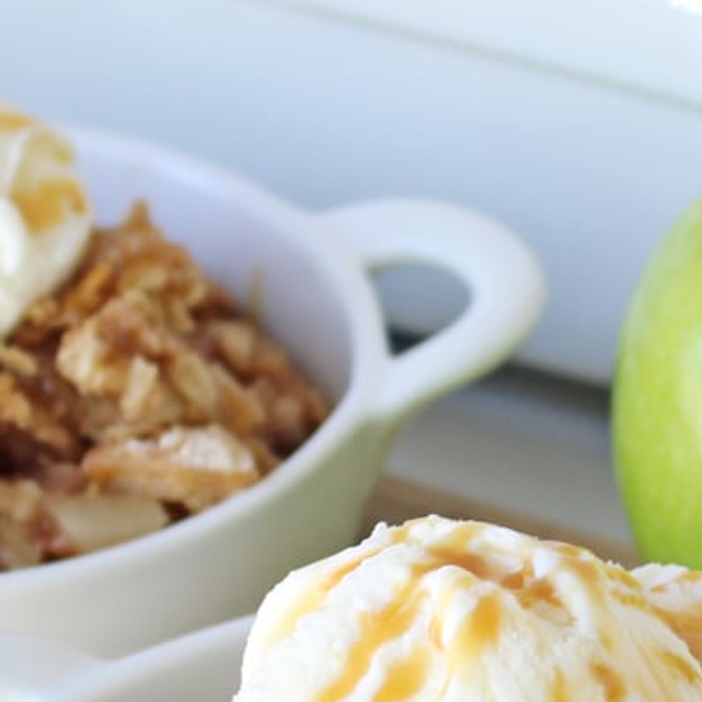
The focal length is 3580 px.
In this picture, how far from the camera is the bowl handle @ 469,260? approx. 22.5 inches
